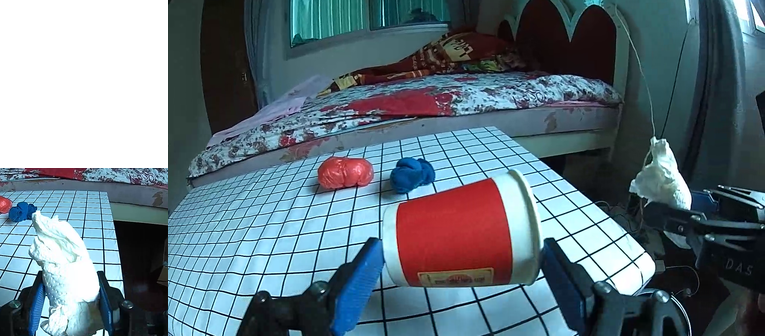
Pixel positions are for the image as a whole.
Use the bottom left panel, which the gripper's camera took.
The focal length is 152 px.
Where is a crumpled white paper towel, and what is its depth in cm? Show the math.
Position in the image: (65, 259)
Edges: (43, 278), (95, 269)
Size in the image = √((95 - 43)² + (278 - 269)²) = 53 px
Physical size ≈ 3.4 cm
Distance = focal length × physical size / size in the image = 152 × 3.4 / 53 = 9.8 cm
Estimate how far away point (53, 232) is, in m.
0.094
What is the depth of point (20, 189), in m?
0.672
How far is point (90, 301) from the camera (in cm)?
8.9
